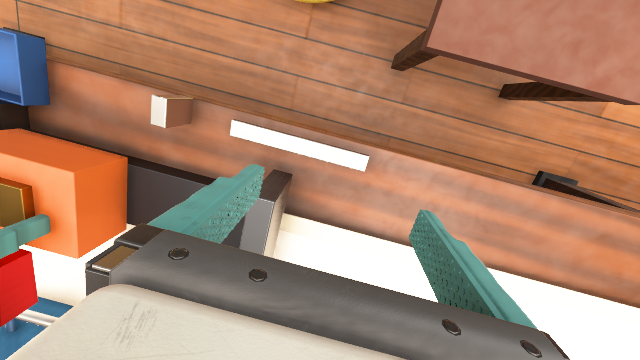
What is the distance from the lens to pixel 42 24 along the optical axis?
43.06 inches

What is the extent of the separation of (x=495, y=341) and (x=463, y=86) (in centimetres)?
117.4

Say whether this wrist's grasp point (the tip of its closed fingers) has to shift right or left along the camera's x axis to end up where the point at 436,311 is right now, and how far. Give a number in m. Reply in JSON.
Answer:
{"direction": "right", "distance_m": 0.019}

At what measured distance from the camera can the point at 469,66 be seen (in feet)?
3.31

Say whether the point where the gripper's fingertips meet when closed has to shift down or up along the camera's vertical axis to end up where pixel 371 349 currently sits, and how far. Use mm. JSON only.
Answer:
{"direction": "down", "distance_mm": 20}

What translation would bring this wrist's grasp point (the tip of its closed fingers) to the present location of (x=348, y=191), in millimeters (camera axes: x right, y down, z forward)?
(30, 1, 206)

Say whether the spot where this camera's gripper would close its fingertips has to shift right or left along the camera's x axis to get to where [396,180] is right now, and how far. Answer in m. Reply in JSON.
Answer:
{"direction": "right", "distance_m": 0.099}

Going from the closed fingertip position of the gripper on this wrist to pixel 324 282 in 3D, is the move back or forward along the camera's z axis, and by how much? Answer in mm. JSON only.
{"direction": "back", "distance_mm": 115}

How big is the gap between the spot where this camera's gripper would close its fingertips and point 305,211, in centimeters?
22.7

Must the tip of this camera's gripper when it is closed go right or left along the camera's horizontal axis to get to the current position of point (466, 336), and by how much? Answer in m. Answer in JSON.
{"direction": "right", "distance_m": 0.023}

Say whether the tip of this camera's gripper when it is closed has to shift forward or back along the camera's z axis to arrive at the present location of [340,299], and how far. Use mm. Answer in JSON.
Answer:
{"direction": "back", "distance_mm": 119}

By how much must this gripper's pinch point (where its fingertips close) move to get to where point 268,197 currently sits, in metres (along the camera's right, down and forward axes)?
(-0.070, 0.003, 0.106)

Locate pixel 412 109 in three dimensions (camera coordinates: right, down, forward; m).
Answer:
(0.381, -0.290, 1.074)

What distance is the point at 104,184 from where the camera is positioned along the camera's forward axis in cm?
34.2

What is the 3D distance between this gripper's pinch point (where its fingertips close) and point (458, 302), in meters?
0.09

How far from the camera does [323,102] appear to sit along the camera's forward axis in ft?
3.59

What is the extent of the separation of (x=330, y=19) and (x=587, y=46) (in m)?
0.77

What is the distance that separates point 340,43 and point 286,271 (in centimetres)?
110.9

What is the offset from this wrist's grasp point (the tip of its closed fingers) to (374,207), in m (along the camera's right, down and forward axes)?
(0.070, 0.025, 0.210)

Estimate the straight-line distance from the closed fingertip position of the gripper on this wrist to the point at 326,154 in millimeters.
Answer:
189
